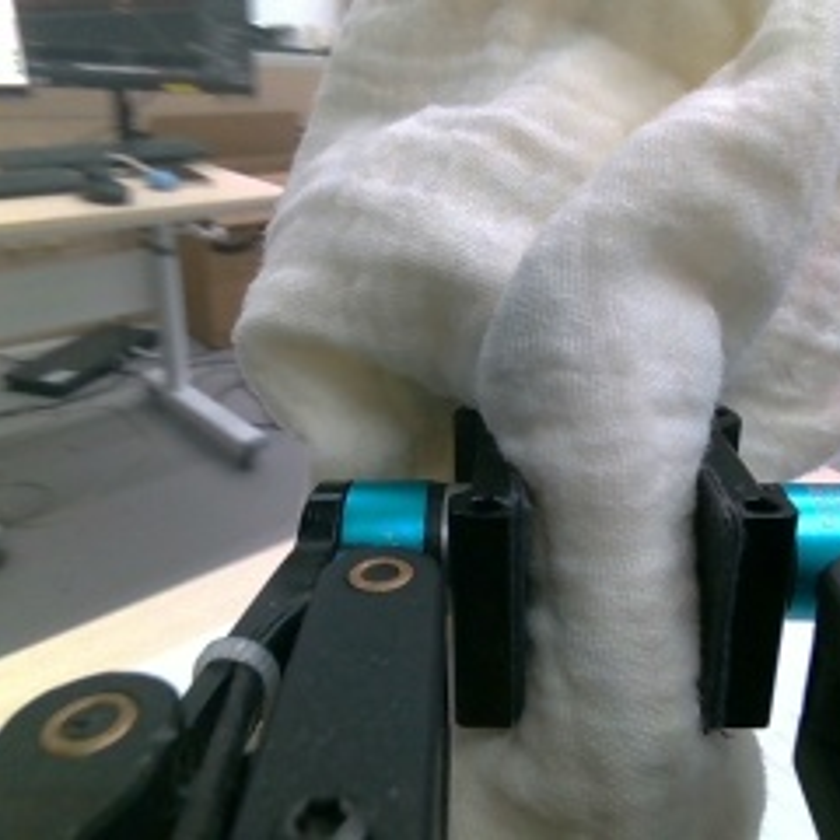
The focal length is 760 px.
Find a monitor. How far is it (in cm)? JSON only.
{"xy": [120, 43], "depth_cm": 151.6}
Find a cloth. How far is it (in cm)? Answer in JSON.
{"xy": [582, 236], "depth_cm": 8.7}
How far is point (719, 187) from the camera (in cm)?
8.8
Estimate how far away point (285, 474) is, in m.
1.798
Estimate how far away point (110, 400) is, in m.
2.038
